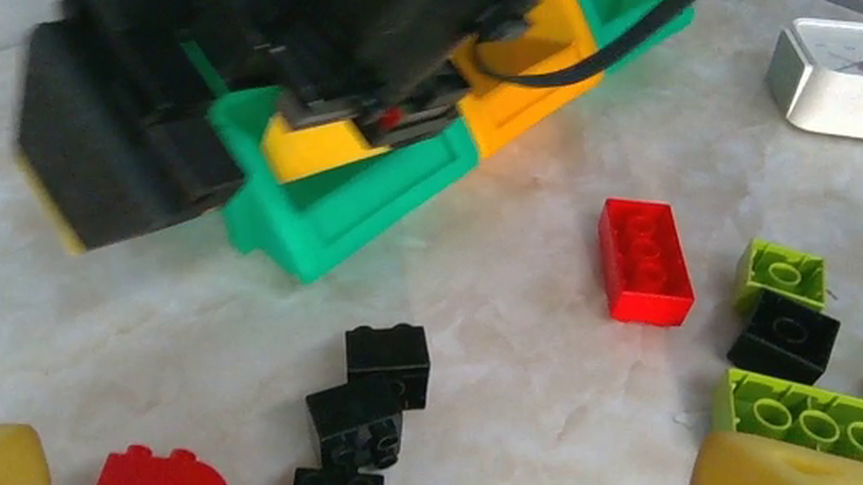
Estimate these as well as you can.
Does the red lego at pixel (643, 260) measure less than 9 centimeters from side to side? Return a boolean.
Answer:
True
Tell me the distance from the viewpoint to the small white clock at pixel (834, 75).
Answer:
38.4 centimeters from the camera.
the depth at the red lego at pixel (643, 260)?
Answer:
I'd estimate 30.2 centimeters.
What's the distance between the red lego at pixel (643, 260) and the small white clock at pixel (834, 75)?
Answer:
The distance is about 20.1 centimeters.
